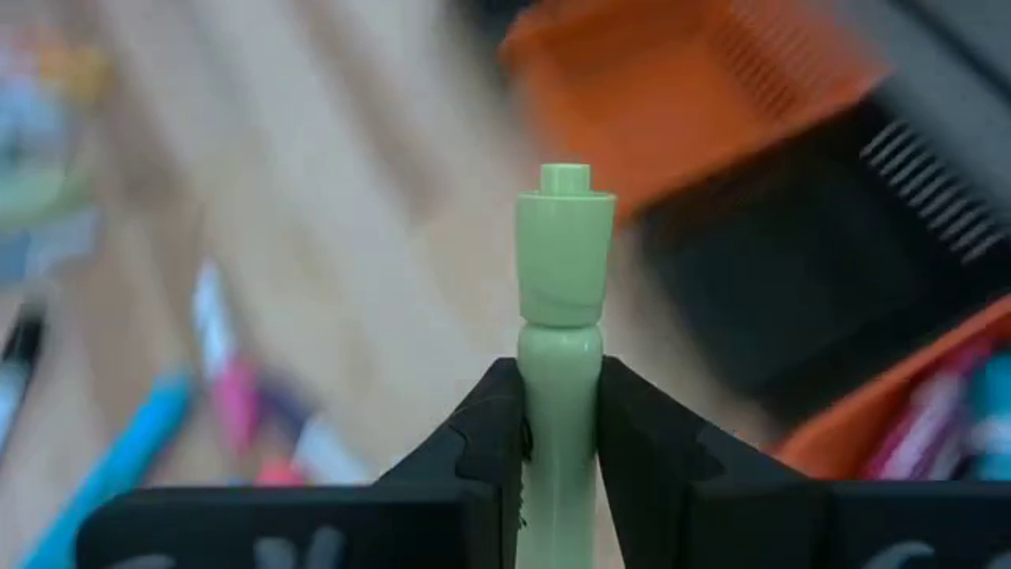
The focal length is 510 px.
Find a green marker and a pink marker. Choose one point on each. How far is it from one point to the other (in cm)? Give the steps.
Green marker: at (563, 212), depth ≈ 9.0 cm
Pink marker: at (229, 373), depth ≈ 24.4 cm
Offset in the image plane ≈ 15.3 cm
Depth offset = 24.4 − 9.0 = 15.4 cm
Distance = √(offset in the image plane² + depth offset²) = √(15.3² + 15.4²) = 21.7 cm
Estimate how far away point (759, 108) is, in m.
0.303
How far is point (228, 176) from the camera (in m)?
0.290
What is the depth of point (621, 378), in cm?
9.2
